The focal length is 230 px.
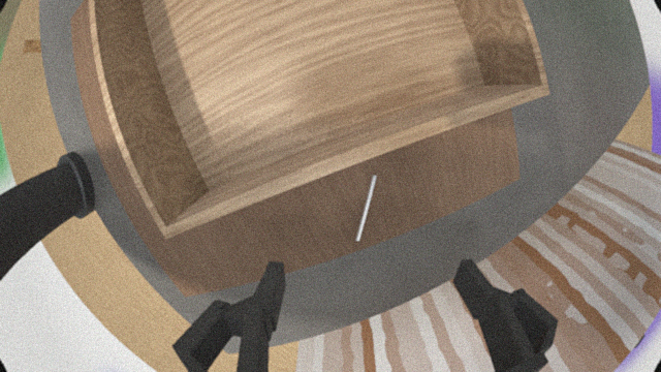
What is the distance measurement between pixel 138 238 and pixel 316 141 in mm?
240

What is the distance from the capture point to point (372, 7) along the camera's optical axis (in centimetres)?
13.3

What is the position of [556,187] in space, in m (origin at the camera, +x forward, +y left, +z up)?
(0.185, -0.271, -0.002)

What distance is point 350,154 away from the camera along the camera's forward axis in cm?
10.5

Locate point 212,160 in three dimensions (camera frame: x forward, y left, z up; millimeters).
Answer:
(172, 97, 21)

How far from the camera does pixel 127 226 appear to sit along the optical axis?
0.656ft

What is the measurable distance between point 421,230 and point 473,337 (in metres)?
0.277

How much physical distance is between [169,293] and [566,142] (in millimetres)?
531

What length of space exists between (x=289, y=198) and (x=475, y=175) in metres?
0.165

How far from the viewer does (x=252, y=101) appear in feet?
0.515

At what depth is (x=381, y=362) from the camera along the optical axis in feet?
1.100

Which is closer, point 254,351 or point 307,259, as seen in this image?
point 254,351

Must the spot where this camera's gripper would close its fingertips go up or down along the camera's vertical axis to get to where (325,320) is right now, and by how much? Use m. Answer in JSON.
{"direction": "down", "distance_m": 0.110}

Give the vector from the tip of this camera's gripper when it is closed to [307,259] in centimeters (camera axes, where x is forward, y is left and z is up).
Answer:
(9.5, 4.6, -2.2)

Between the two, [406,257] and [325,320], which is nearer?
[406,257]

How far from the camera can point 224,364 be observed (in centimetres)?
179.3

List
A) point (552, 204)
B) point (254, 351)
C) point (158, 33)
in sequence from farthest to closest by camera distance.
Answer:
1. point (552, 204)
2. point (158, 33)
3. point (254, 351)

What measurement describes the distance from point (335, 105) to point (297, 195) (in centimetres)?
7.6

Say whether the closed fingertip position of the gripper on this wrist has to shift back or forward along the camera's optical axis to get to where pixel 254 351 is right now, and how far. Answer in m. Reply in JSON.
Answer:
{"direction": "back", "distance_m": 0.053}

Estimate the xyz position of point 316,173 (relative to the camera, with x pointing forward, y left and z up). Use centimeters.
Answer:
(10.8, 0.7, 0.6)

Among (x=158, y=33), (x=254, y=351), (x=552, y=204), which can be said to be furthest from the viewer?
(x=552, y=204)

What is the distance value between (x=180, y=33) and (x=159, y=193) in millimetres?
132

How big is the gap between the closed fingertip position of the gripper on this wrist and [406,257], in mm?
110

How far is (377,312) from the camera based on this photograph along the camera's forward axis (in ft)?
0.772

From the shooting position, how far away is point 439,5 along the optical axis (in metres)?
0.129

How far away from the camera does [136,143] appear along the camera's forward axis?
11.1cm
